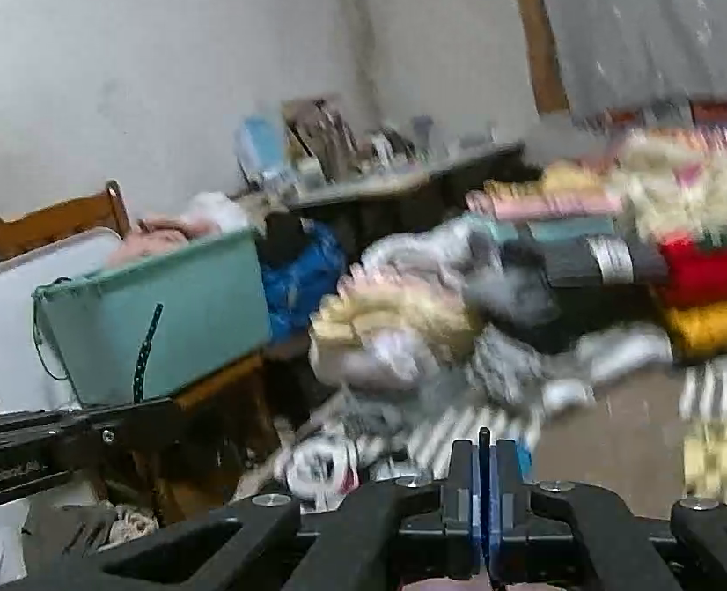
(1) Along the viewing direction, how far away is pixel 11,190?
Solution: Roughly 151cm.
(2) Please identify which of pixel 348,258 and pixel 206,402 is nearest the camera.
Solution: Pixel 206,402 is nearer the lens.
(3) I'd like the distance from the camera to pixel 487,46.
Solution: 243cm from the camera.
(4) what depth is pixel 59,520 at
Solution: The depth is 131cm.
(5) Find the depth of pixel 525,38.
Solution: 234cm from the camera.
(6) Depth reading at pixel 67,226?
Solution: 161cm, roughly.
